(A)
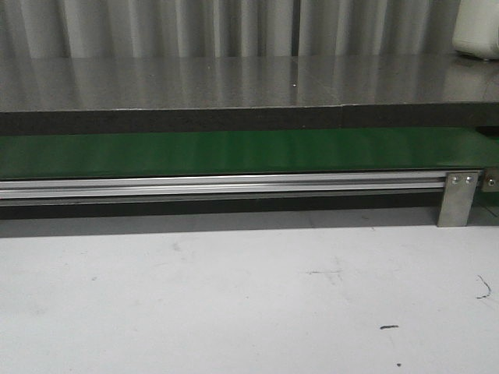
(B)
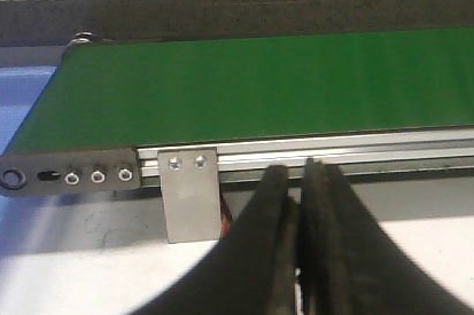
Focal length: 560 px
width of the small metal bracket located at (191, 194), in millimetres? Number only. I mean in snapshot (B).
34
